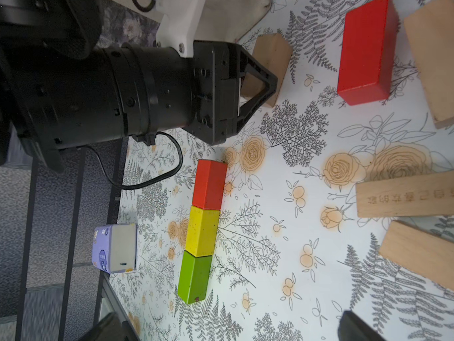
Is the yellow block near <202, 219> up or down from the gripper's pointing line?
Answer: down
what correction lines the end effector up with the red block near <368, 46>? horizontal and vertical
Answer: right: 9.8 centimeters and up: 10.6 centimeters
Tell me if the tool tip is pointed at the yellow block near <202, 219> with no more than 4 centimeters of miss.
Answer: no
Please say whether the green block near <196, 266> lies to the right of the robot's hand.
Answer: no
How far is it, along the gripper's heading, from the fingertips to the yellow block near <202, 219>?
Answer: 18.4 centimeters
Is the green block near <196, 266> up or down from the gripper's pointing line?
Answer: down
